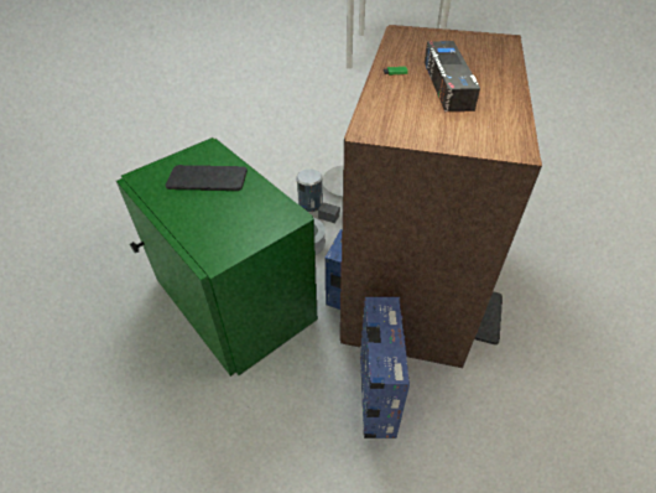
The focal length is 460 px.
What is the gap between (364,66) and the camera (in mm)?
2023

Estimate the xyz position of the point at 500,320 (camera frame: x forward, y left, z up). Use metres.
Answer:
(1.074, -0.402, -0.171)

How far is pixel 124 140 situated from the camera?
1620mm

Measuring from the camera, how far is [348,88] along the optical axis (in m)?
1.879

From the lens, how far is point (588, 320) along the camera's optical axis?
1082mm

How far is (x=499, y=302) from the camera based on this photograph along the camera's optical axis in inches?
43.62

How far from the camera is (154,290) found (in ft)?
3.777

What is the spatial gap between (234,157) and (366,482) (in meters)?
0.693

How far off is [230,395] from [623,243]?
1.098 m

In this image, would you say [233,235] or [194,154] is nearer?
[233,235]

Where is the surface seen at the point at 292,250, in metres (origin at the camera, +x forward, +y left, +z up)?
(0.865, 0.067, -0.008)

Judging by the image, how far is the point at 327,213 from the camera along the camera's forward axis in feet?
4.266

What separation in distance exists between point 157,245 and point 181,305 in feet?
0.624

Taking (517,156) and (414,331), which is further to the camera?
(414,331)

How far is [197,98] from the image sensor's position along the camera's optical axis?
1829 mm

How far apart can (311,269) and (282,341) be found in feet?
0.650

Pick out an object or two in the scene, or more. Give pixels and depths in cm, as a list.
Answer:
- can (310, 190): 128.3 cm
- phone (207, 177): 92.9 cm
- box (383, 368): 76.0 cm
